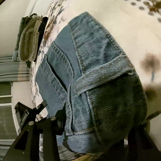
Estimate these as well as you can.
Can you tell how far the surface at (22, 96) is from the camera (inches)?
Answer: 50.7 in
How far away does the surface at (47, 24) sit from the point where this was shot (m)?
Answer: 0.318 m
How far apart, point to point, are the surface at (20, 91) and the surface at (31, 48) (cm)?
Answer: 141.0 cm
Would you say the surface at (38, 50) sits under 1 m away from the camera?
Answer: Yes
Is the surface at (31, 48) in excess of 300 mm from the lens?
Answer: Yes
